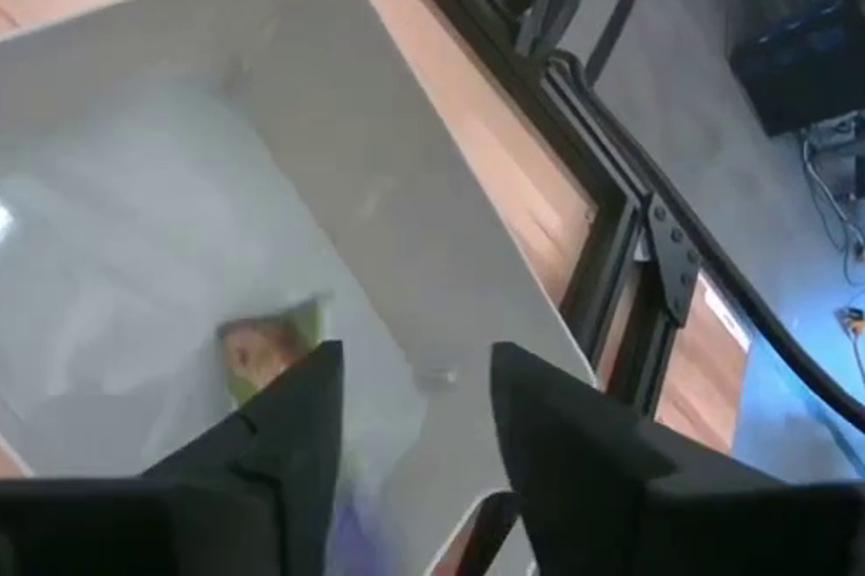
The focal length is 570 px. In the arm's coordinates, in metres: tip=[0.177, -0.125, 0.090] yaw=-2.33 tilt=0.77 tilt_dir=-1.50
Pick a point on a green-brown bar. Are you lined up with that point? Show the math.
Green-brown bar: pixel (263, 348)
Spot straight below the gripper: (224, 365)
Error right in the image ~ 0.015 m
Error up in the image ~ 0.006 m
Image right, in the arm's axes = (cos(yaw), sin(yaw)) = (cos(-2.33), sin(-2.33)) = (-0.688, -0.725)
Image up, in the arm's axes = (-sin(yaw), cos(yaw)) = (0.725, -0.688)
Move = error right * image right + error up * image up = 0.015 * (-0.688, -0.725) + 0.006 * (0.725, -0.688) = (-0.006, -0.015) m
New position = tip + move = (0.177, -0.125) + (-0.006, -0.015) = (0.171, -0.140) m
Length of the move = sqrt((-0.006)**2 + (-0.015)**2) = 0.016 m
Lined up (within 0.02 m)? 0.016 < 0.02, so yes
